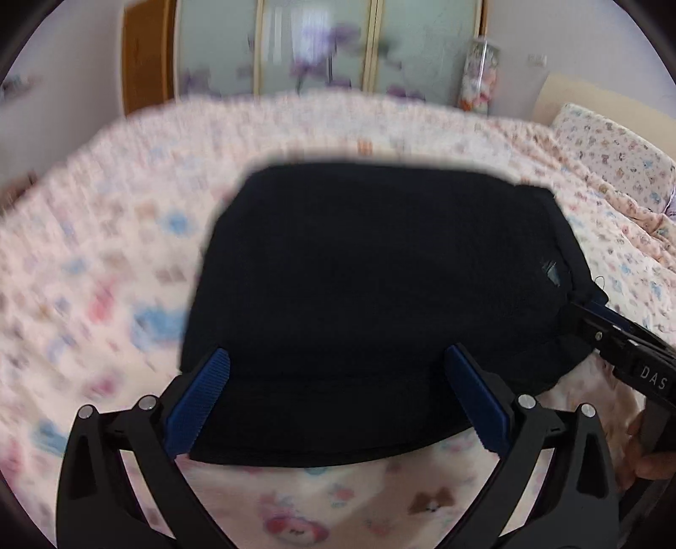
What's the spatial distance between the point at (294, 428) and the point at (384, 118)? Report lengths in centimetres.
=> roughly 84.4 cm
How far back from the lens is the point at (344, 59)? Report lengths in centimetres.
=> Somewhere near 141.7 cm.
depth from camera for the point at (469, 436)
Report lengths in centimetres.
=> Looks like 10.7 cm.
Is it the point at (203, 140) or the point at (246, 334) that's farther from the camera?
=> That would be the point at (203, 140).
How far do you reckon the point at (344, 59) is from the point at (246, 334)? Report lengths in centimetres.
=> Around 208.4 cm, point to point.
How far is the point at (384, 118) from where the picture was taken? Report lengths in centimetres.
=> Roughly 70.3 cm from the viewpoint.
Report the point-to-point distance between the point at (469, 436) and the point at (203, 140). Report lengths in centimetres.
=> Best guess: 59.0 cm.
